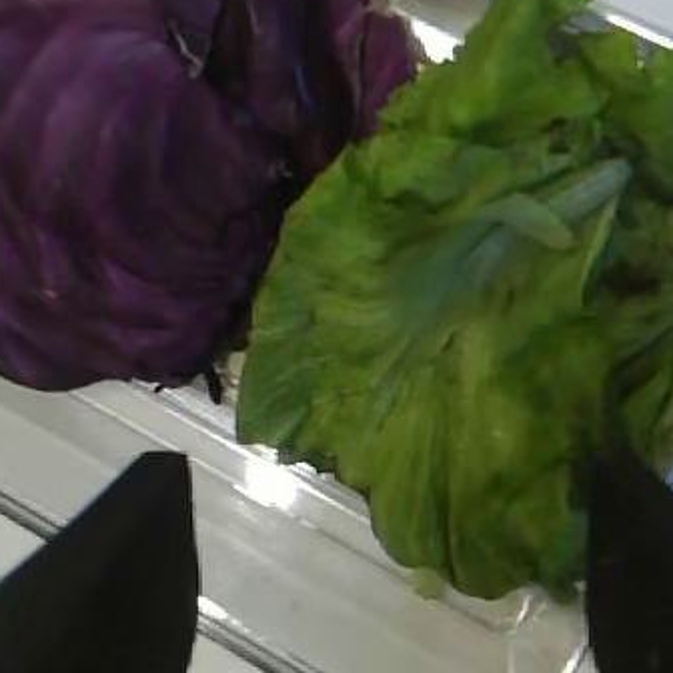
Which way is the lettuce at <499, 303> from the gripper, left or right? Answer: right
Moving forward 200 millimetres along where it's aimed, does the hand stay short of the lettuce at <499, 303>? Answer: no
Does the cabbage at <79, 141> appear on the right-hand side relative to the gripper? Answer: no
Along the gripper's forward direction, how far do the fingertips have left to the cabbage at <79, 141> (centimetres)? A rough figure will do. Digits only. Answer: 9
